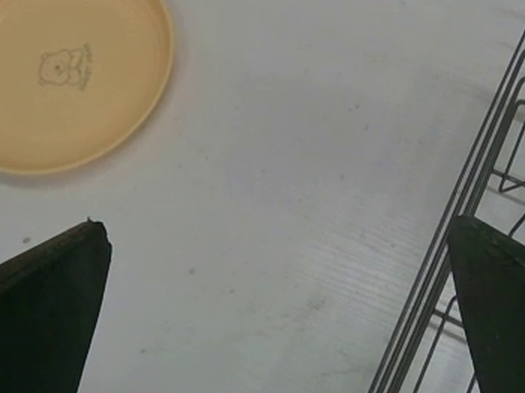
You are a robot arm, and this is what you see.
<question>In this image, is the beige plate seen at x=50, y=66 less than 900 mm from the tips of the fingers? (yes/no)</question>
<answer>Yes</answer>
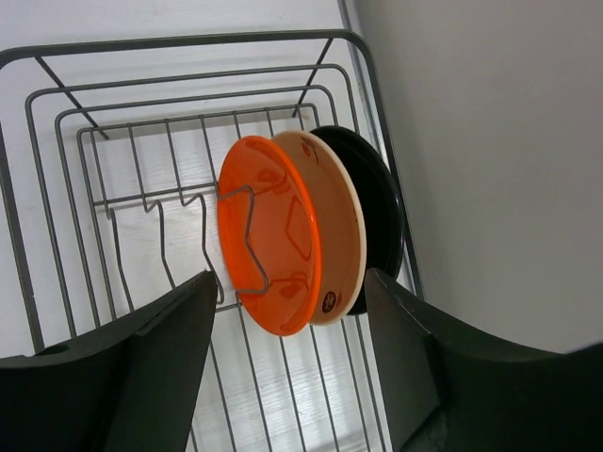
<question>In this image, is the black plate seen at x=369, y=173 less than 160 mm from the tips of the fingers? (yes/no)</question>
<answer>Yes</answer>
